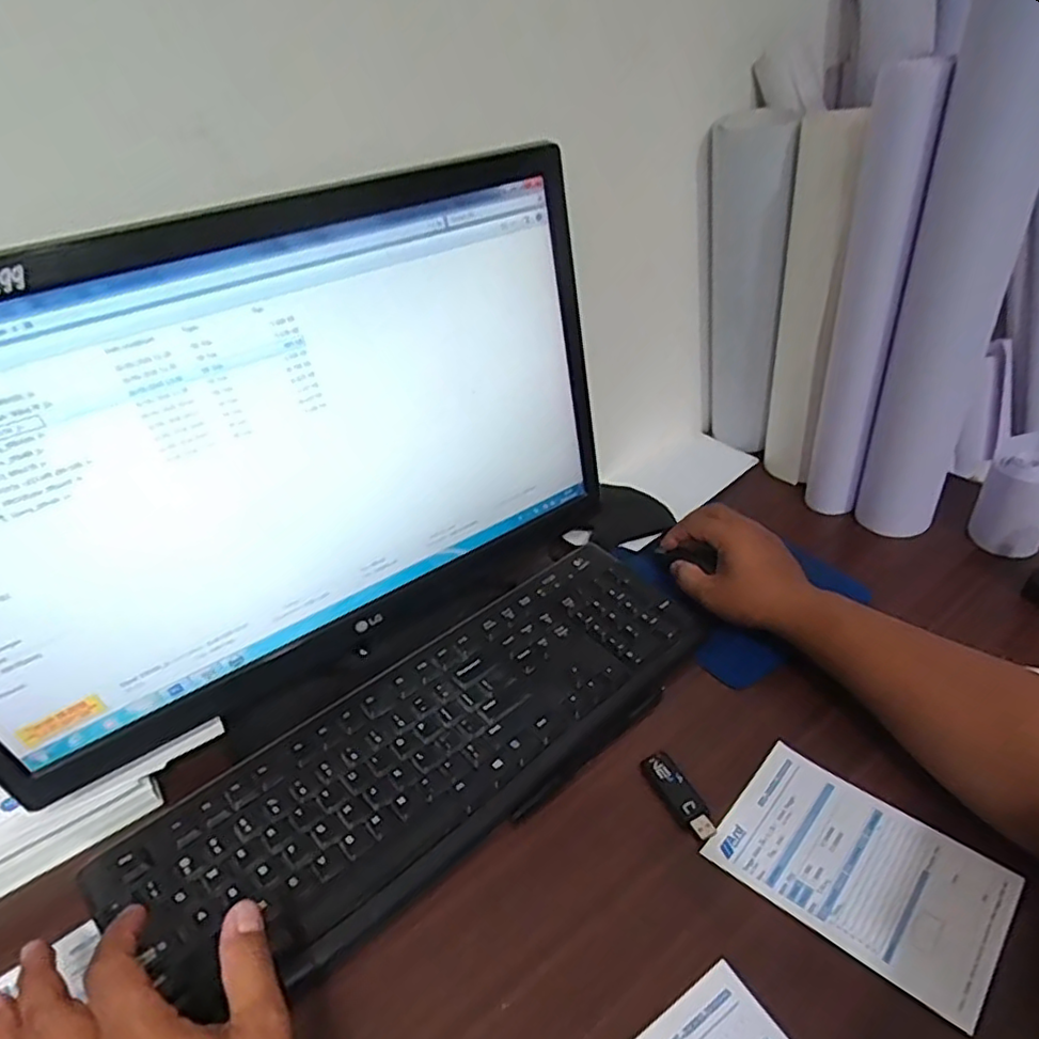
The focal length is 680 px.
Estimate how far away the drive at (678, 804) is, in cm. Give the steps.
Opposite edges: (648, 757), (710, 838)
Physical span ≈ 6.9 cm
Span in the image = √((710 - 648)² + (838 - 757)²) = 102 px
Distance from the camera = focal length · physical span / span in the image = 680 · 6.9 / 102 = 46.0 cm
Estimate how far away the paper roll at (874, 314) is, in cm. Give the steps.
Opposite edges: (917, 57), (822, 514)
Physical span ≈ 41.3 cm
Span in the image = √((917 - 822)² + (514 - 57)²) = 467 px
Distance from the camera = focal length · physical span / span in the image = 680 · 41.3 / 467 = 60.1 cm
